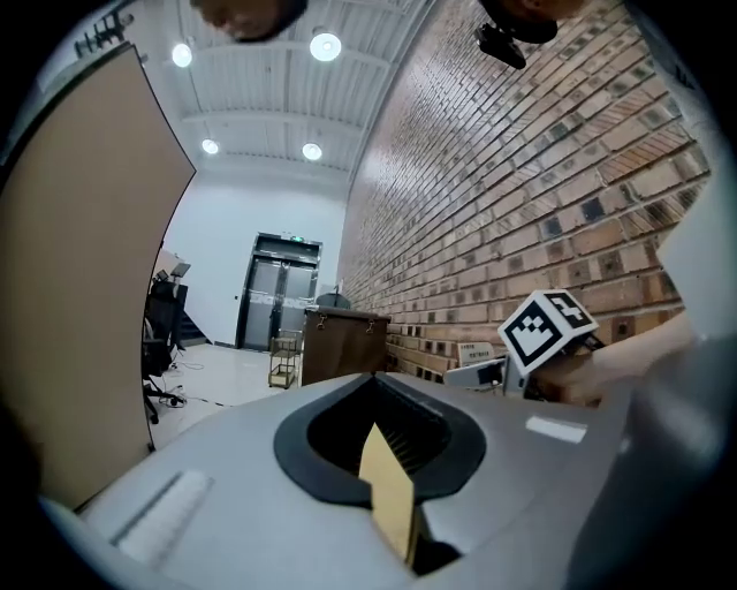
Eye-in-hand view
(1) Find how much deeper the spot at (423,352) is than the spot at (514,373) in this image.
Solution: Approximately 56 cm.
(2) what is distance of the spot at (317,149) to the camera
Solution: It's 354 cm away.
(3) From this vantage point, how far off is the spot at (218,370)?
Solution: About 214 cm from the camera.
(4) How far is the spot at (447,233) from where the picture was taken?
Solution: It's about 66 cm away.
(5) what is distance of the spot at (256,189) to the camera
Solution: Close to 407 cm.
